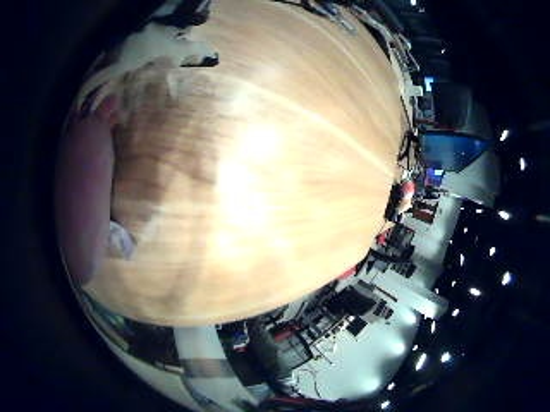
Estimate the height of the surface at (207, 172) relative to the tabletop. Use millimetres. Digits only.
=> 0
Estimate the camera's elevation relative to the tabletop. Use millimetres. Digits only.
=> 110
